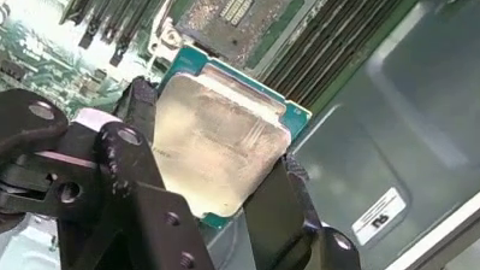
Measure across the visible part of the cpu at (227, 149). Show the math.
Real span ≈ 4.1 cm
Endpoints: (156, 107), (268, 173)
Apparent span = √((268 − 156)² + (173 − 107)²) = 130 px
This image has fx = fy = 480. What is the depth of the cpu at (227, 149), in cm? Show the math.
Distance = focal length × real span / apparent span = 480 × 4.1 / 130 = 15.1 cm
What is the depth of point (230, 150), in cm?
14.5
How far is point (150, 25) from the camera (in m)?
0.292
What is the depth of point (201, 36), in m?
0.292
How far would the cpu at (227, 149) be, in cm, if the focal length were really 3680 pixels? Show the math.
Distance = focal length × real span / apparent span = 3680 × 4.1 / 130 = 116.1 cm
